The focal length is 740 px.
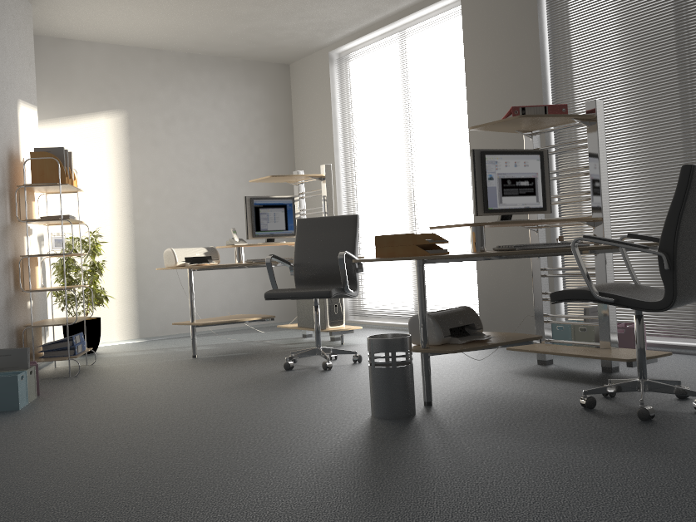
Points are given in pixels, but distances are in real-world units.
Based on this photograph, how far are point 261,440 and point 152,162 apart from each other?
5.01 metres

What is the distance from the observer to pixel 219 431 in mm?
3310

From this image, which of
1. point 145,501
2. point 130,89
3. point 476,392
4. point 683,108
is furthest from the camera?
point 130,89

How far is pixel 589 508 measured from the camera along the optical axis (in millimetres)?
2131

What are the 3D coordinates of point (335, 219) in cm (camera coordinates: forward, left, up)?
(539, 9, 30)

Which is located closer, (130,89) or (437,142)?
(437,142)

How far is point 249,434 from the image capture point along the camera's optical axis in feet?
10.6

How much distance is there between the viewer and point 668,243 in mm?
3026

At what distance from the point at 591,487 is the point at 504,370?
2.22 m

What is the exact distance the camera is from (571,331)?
5.06 metres

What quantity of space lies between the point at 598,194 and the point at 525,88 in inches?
69.2

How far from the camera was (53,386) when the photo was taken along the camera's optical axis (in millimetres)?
4858

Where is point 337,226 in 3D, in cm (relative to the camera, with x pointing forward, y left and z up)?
(537, 8, 25)

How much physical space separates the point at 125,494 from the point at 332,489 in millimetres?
698

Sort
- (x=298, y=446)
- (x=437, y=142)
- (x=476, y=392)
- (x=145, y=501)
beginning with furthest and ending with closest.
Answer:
(x=437, y=142) → (x=476, y=392) → (x=298, y=446) → (x=145, y=501)

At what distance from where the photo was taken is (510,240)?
591 centimetres

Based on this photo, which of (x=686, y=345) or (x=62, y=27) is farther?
(x=62, y=27)

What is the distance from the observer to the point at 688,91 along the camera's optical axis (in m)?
4.72

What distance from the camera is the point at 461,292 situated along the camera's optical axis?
6.51 metres

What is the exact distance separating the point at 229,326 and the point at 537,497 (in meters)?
6.03

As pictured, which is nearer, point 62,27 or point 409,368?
point 409,368

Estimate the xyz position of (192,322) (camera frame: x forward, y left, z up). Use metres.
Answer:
(5.89, 1.24, -0.49)

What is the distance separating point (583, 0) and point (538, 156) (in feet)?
5.77
